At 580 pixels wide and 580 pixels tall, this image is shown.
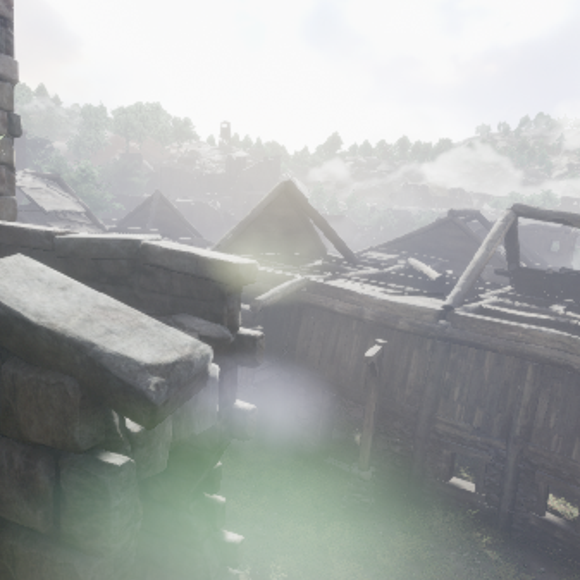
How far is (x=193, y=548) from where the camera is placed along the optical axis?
6164 mm

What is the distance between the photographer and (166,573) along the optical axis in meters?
6.35

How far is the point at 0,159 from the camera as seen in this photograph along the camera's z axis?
8.36 metres

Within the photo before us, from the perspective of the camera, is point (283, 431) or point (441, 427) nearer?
point (441, 427)

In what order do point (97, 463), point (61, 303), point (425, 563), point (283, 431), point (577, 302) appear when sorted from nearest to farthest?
1. point (97, 463)
2. point (61, 303)
3. point (425, 563)
4. point (283, 431)
5. point (577, 302)

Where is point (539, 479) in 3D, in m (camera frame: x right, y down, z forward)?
(6.31, 4.86, 14.04)

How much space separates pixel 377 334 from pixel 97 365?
48.2 ft

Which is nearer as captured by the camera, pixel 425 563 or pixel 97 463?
pixel 97 463

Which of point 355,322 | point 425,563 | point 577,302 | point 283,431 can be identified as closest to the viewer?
point 425,563

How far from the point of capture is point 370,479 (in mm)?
14574

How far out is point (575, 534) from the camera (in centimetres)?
1363

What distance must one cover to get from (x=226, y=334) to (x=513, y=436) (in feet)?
38.0

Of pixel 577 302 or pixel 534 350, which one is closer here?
pixel 534 350

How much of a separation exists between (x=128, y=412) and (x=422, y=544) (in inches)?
530

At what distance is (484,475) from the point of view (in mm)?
14789

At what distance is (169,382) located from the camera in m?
2.26

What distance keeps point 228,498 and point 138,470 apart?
1280 centimetres

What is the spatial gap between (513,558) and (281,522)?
5.81 metres

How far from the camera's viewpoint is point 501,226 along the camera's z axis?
18243 mm

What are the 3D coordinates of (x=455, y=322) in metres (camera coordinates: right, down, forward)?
(4.48, 0.95, 15.28)

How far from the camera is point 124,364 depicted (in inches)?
89.1

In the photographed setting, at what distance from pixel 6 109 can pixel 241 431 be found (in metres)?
6.19

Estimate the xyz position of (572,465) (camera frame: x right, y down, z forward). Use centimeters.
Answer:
(692, 437, 1368)
